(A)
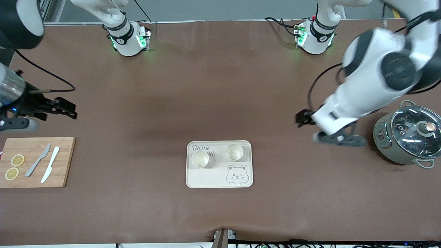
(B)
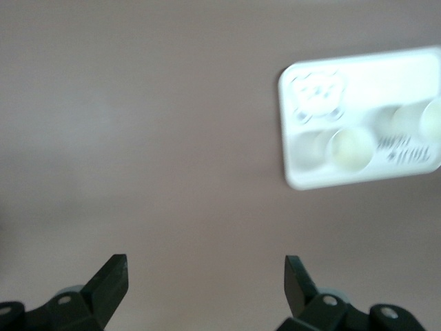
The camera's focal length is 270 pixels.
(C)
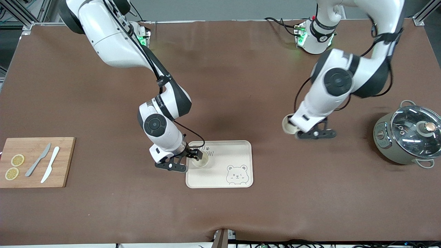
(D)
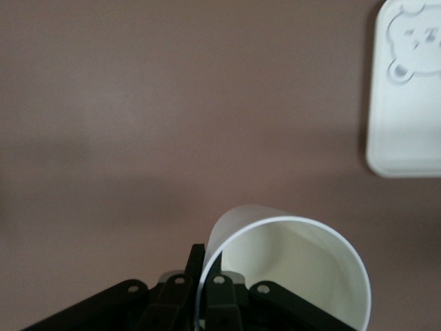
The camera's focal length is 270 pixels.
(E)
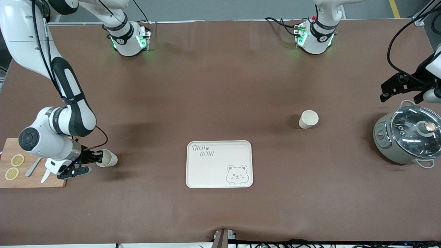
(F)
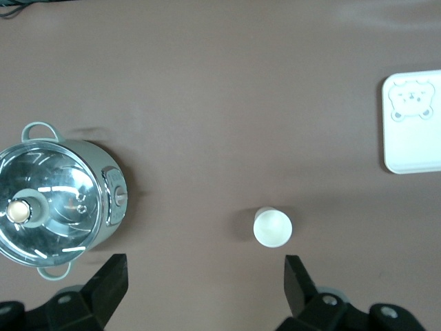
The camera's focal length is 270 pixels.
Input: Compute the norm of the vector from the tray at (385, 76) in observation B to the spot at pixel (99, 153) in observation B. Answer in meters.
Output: around 0.530 m
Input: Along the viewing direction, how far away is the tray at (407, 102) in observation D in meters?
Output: around 0.335 m
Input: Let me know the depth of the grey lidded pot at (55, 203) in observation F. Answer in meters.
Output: around 0.535 m
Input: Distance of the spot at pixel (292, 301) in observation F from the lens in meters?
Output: around 0.133 m
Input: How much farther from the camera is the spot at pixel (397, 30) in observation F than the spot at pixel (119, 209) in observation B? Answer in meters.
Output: 0.097 m
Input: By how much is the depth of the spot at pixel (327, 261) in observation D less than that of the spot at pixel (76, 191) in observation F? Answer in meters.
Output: 0.371 m
